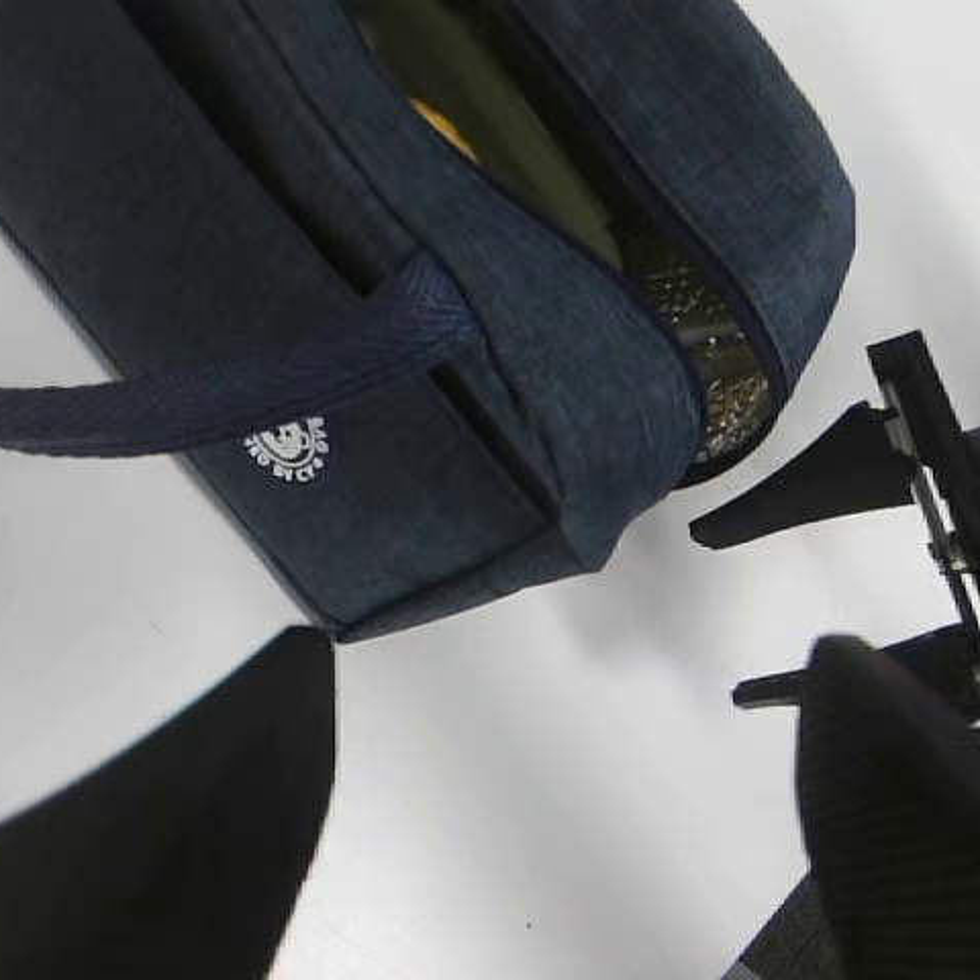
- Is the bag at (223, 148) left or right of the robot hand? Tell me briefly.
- From what I can see, left.
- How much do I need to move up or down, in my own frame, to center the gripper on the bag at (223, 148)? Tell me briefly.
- Should be 55 mm up.
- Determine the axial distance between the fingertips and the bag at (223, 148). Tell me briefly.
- Estimated 149 mm.
